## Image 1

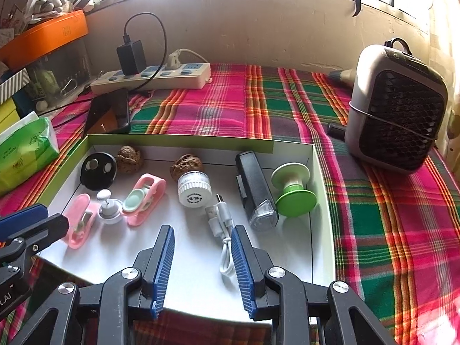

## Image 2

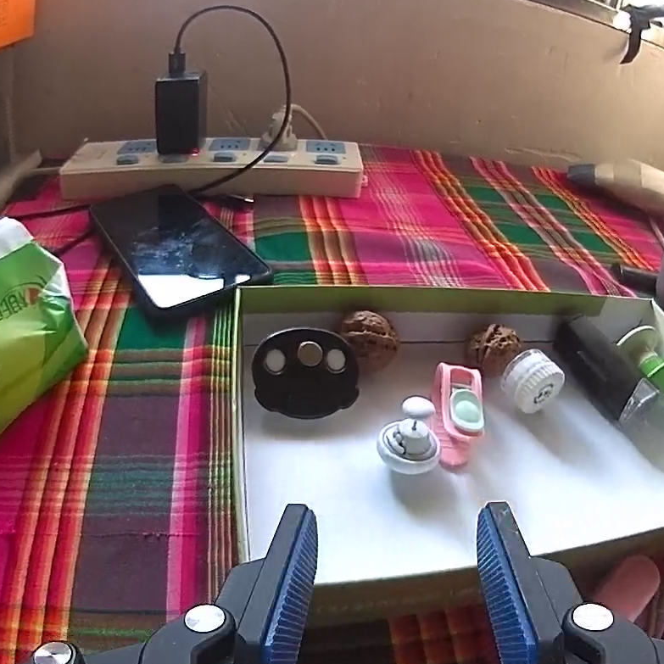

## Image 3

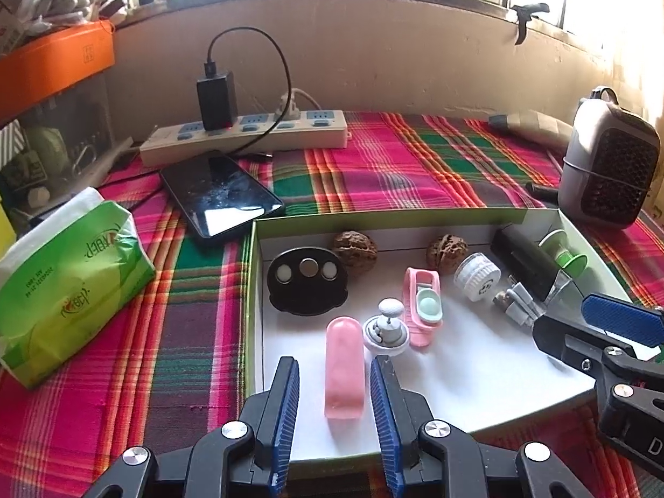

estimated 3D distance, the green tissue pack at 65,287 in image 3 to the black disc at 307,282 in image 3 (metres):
0.158
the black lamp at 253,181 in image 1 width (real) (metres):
0.023
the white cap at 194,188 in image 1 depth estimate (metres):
0.166
